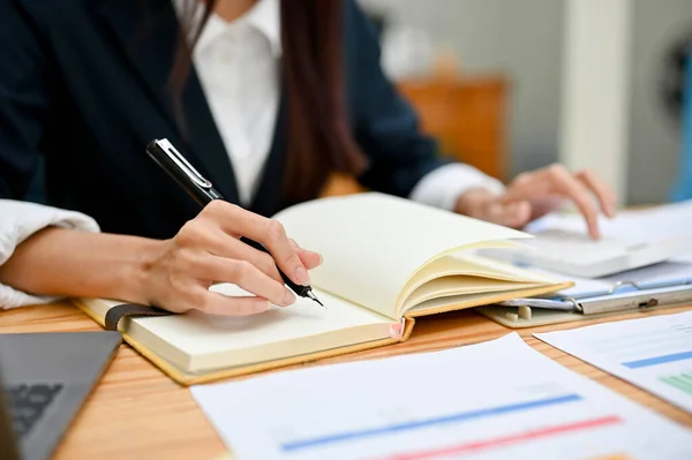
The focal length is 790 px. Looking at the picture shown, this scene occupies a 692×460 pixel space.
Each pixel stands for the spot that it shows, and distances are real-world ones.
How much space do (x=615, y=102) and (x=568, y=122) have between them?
0.21m

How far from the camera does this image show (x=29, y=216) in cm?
71

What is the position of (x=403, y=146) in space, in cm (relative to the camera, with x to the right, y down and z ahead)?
(9, -14, 129)

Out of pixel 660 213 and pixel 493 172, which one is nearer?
pixel 660 213

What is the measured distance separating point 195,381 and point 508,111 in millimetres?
3454

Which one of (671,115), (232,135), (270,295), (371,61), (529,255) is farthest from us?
(671,115)

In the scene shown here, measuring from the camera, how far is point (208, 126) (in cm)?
100

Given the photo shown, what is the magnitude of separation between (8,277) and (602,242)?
616 mm

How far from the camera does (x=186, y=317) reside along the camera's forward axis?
2.01ft

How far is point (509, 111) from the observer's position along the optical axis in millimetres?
3945

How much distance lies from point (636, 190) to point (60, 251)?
317cm

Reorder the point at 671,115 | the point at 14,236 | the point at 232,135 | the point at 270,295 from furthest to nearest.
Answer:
the point at 671,115 > the point at 232,135 > the point at 14,236 > the point at 270,295

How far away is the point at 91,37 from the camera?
3.10 feet

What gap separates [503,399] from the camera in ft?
1.58

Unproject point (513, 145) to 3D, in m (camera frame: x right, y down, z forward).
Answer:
(0.88, -0.44, 4.12)

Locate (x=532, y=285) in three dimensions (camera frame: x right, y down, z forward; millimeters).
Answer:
(160, 48, 676)

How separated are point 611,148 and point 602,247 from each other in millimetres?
2094

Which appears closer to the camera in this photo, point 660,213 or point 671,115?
point 660,213

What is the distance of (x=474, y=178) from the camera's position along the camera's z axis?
1.15 m

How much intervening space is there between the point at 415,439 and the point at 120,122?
69 centimetres

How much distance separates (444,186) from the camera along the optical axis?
1.15 meters

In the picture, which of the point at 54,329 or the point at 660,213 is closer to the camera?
the point at 54,329

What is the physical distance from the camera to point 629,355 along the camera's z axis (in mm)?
566
